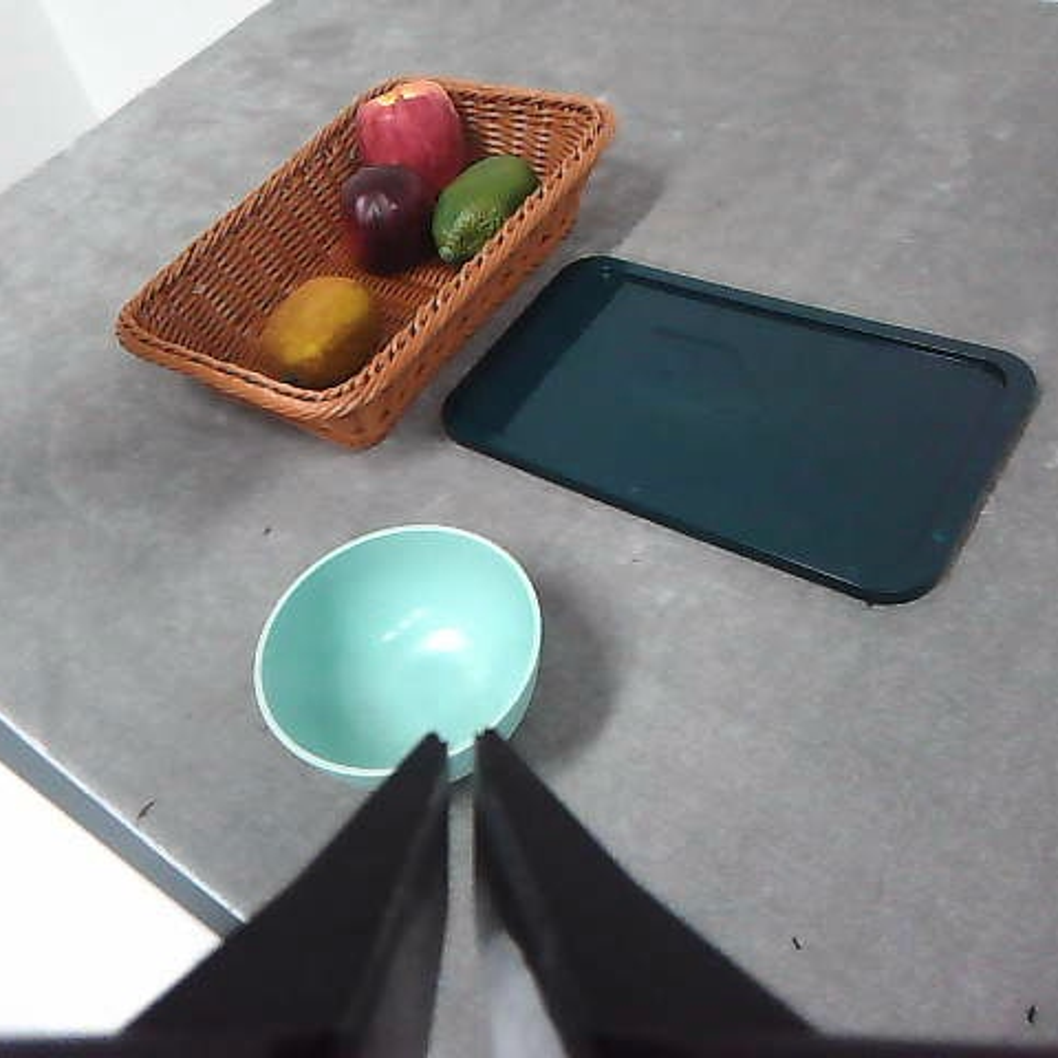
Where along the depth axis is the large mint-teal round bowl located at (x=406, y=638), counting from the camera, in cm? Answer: 45.5 centimetres
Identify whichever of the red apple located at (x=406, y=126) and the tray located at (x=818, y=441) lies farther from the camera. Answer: the red apple
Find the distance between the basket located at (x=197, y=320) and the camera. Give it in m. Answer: 0.612 metres
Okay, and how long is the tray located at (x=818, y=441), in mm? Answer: 267 millimetres
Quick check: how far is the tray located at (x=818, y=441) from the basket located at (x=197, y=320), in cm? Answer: 36.9 centimetres
